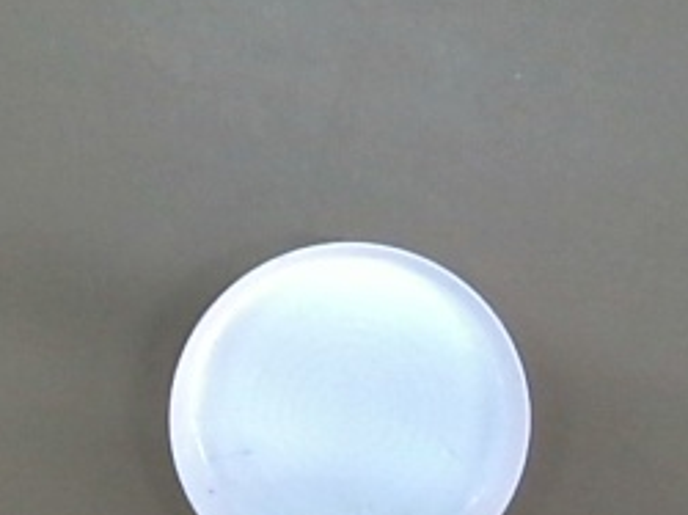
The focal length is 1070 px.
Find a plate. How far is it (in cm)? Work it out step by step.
Position in the image: (350, 400)
Endpoints: (172, 419), (529, 419)
Span in the image = 529 - 172 = 357 px
Real span: about 18.4 cm
Distance = focal length * real span / span in the image = 1070 * 18.4 / 357 = 55.1 cm
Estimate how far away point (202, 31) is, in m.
0.549
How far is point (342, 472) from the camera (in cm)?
55.7
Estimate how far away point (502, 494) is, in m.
0.548
